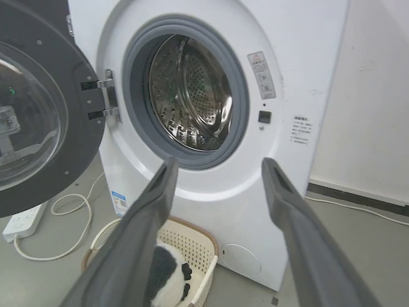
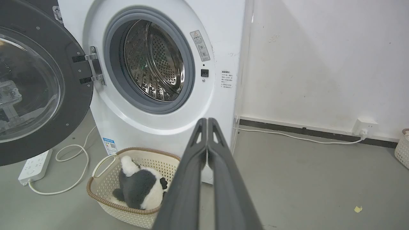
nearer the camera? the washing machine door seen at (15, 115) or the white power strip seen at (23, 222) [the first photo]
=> the washing machine door
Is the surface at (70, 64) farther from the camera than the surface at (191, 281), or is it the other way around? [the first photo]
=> the surface at (191, 281)
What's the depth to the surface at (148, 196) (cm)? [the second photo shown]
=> roughly 51.2cm
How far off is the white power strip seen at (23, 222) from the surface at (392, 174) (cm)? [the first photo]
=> roughly 138.2cm
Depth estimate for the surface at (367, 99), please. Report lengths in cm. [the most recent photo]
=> roughly 78.8cm
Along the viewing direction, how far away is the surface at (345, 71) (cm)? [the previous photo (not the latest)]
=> roughly 68.8cm
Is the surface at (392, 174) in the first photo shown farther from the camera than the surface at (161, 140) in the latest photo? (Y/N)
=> Y
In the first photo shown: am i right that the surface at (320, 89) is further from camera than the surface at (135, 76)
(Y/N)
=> N
